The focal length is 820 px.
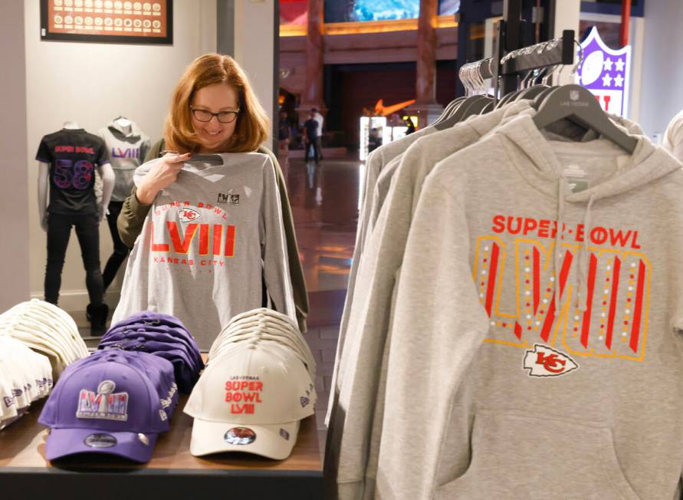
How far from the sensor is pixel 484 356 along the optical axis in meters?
1.44

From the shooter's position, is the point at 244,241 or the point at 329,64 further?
the point at 329,64

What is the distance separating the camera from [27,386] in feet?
4.49

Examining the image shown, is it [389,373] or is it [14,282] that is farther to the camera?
[14,282]

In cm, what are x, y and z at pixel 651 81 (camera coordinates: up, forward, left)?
(156, 762, -288)

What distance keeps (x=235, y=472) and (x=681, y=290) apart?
814 millimetres

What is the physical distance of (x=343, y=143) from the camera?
34.0 metres

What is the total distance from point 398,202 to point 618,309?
17.1 inches

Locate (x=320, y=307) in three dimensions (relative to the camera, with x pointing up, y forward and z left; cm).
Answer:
(-48, 679, 18)

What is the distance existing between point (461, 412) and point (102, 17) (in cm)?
574

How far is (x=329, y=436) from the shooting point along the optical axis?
158 centimetres

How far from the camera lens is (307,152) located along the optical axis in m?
25.9

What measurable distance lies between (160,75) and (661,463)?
19.0 ft

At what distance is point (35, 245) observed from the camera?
6.45 m

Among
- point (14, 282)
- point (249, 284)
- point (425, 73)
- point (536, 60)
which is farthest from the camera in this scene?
point (425, 73)

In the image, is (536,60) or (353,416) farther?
(536,60)

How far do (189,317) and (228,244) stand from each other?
0.82ft

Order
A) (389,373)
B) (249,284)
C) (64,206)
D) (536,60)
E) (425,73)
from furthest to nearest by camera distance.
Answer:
1. (425,73)
2. (64,206)
3. (249,284)
4. (536,60)
5. (389,373)

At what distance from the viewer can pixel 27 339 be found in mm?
1466

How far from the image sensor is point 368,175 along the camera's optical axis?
2088 mm

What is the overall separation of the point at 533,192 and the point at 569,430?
423 mm

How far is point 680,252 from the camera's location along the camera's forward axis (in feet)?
4.68

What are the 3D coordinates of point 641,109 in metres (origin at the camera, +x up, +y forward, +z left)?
(1.33, 7.73, -2.83)
